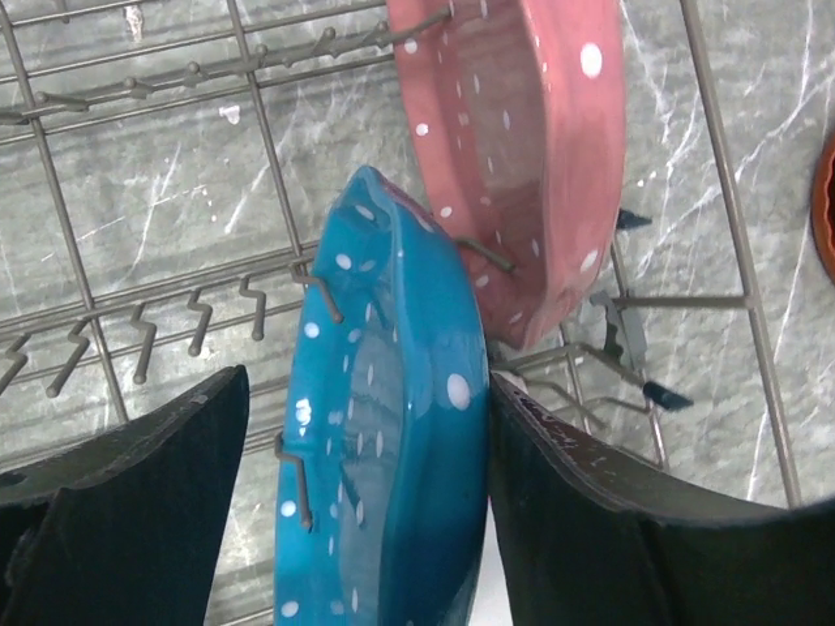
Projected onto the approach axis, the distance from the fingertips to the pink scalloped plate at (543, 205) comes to 20 mm.
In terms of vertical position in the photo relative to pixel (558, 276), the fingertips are further down.
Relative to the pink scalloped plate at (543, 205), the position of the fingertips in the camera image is lower.
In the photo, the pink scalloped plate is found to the right of the gripper.
